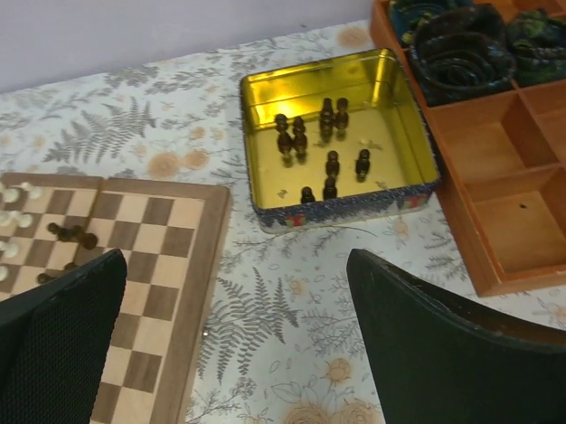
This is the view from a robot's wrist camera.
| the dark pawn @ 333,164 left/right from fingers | 9.8 cm to the right |
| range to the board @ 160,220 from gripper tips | 26.7 cm |
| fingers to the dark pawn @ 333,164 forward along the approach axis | 21.9 cm |
